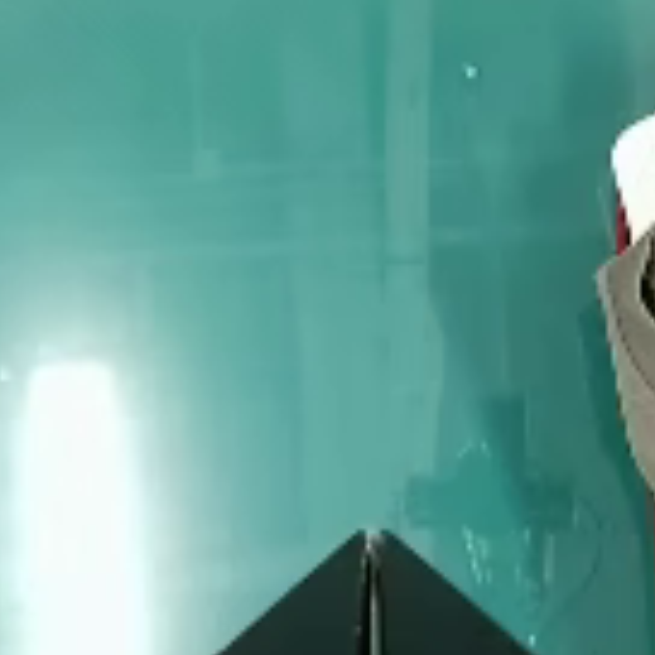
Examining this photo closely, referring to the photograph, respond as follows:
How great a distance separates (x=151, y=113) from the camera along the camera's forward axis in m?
0.50

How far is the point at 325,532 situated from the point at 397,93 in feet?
0.63

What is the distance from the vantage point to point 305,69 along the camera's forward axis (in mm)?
492

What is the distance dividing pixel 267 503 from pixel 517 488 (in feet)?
0.35

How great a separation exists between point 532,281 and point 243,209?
12.9 cm

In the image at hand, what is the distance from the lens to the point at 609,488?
1.504 ft

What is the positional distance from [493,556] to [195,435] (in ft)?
0.45

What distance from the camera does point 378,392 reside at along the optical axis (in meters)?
0.47

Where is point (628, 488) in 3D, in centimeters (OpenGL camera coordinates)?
(12.6, -6.7, -45.9)

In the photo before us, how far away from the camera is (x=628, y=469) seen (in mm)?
460

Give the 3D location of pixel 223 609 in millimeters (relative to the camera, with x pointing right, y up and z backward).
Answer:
(-44, -121, -467)

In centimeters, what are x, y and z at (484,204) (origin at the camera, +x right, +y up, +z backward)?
(6.7, 5.2, -47.8)

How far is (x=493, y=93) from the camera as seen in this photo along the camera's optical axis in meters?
0.48

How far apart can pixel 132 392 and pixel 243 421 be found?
0.05 metres

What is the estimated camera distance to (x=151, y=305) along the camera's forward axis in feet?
1.59

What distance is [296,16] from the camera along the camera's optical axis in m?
0.49

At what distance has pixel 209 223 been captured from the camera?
488 mm

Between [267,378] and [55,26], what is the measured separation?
7.31 inches
